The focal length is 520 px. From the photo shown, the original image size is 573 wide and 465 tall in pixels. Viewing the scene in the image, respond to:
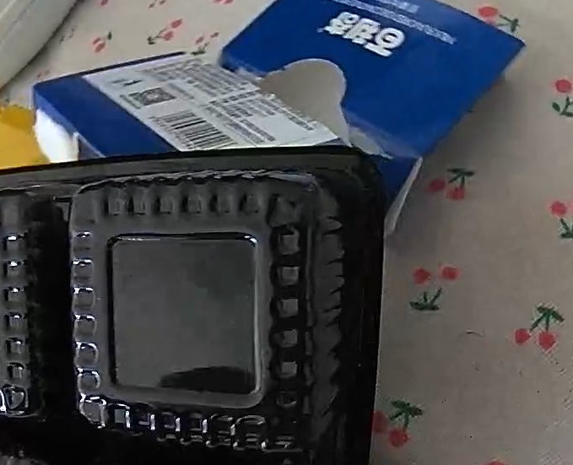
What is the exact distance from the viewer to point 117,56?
27.0 centimetres

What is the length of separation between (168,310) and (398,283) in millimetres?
73

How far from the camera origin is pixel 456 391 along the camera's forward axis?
0.128 m

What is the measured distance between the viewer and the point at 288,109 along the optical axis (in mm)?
155

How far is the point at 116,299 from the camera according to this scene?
0.308ft

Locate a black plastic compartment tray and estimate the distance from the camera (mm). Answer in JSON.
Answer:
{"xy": [158, 339], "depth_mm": 92}

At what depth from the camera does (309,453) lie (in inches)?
3.73

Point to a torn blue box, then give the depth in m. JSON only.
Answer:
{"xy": [343, 78], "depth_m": 0.160}

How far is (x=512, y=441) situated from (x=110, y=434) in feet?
0.272

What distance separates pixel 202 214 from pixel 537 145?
4.06 inches

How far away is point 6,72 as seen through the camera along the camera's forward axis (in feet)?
1.010

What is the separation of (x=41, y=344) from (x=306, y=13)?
130 millimetres

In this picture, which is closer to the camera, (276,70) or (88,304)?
(88,304)

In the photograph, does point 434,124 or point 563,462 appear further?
point 434,124

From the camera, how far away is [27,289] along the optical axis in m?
0.097

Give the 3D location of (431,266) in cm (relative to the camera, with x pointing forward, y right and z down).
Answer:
(14.8, 3.6, 0.8)

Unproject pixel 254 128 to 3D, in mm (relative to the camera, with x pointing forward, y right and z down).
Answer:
(145, -7, -25)

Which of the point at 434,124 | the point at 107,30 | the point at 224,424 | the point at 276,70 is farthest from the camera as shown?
the point at 107,30

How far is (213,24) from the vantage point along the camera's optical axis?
9.72 inches
